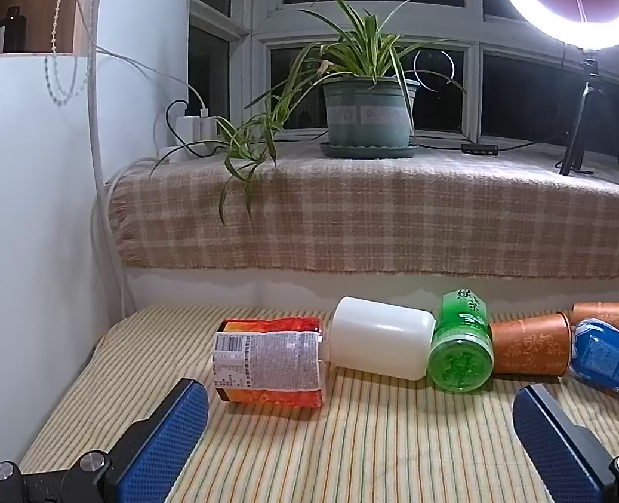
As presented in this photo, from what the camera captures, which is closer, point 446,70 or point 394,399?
point 394,399

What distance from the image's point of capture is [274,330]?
1.023 ft

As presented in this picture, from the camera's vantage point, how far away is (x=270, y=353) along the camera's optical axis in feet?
0.979

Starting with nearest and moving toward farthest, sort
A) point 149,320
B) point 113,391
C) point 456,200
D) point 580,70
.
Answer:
point 113,391, point 456,200, point 149,320, point 580,70

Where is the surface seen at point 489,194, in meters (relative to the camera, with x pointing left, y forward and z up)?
(-0.212, 0.397, 0.072)

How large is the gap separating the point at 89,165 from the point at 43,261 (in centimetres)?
15.8

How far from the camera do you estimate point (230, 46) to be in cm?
102.7

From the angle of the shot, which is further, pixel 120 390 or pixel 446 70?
pixel 446 70

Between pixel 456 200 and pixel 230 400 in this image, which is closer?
pixel 230 400

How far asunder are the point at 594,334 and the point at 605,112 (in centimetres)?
35.7

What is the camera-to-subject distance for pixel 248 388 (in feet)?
0.978

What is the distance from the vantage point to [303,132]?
1.174 metres

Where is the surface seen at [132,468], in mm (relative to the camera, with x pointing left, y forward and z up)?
(42, 65, -47)

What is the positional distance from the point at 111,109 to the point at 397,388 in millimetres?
556

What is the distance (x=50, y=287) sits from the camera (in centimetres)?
39.3

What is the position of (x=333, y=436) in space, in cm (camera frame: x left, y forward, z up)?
(-1.8, 28.7, -15.9)

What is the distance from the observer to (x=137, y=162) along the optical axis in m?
0.547

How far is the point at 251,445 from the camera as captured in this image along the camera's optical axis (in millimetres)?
282

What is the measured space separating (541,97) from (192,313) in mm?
1219

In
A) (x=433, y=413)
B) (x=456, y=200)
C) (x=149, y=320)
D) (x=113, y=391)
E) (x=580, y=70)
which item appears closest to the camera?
(x=433, y=413)

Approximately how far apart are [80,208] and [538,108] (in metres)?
1.290

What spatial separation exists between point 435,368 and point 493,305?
18.6 cm

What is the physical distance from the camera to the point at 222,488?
0.778 ft
